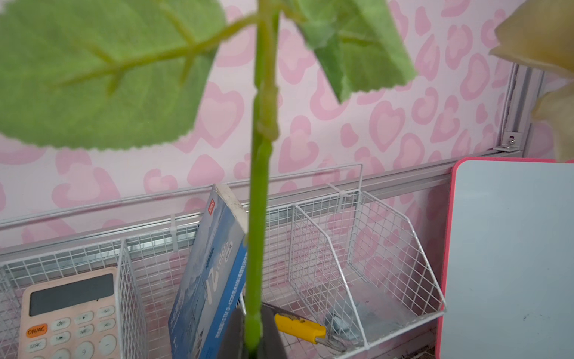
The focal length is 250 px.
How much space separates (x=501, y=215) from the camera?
1.512ft

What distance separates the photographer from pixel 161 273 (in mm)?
314

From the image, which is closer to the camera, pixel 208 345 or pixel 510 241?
pixel 208 345

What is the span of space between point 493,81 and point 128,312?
2.241 feet

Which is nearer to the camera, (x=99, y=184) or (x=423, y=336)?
(x=99, y=184)

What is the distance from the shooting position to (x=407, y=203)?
1.672ft

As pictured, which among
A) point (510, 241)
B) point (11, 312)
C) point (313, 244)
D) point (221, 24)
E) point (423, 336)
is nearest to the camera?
point (221, 24)

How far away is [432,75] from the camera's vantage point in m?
0.459

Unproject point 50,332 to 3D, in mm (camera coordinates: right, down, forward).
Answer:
(-222, 135, 205)

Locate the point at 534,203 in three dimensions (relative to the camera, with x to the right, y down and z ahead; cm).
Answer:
(38.2, 3.5, 45.5)

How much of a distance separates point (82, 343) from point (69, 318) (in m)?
0.026

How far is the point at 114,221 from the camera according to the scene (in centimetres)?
28.0

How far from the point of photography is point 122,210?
28.1cm

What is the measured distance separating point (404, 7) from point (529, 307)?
487mm

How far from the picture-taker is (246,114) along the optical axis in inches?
12.92

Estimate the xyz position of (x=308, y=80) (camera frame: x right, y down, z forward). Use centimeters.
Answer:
(2.7, -12.9, 35.9)

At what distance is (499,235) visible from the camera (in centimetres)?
46.3

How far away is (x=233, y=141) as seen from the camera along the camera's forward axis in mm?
328

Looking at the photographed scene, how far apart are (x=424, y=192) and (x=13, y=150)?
2.025ft

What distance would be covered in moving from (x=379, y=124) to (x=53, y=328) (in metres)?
0.481

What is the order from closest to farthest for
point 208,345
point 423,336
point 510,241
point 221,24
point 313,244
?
1. point 221,24
2. point 208,345
3. point 313,244
4. point 510,241
5. point 423,336

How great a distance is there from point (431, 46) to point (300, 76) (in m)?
0.241

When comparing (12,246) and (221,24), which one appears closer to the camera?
(221,24)
